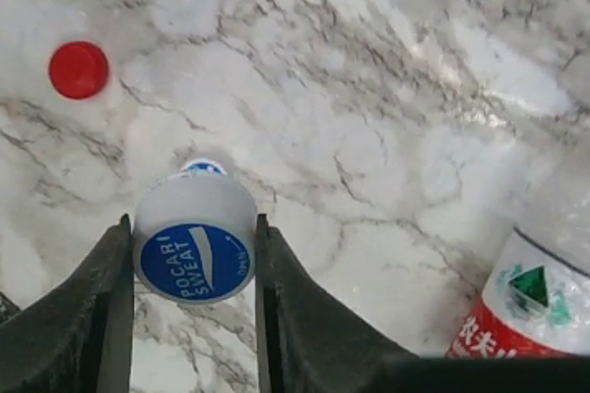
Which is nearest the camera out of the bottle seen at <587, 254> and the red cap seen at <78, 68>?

The bottle

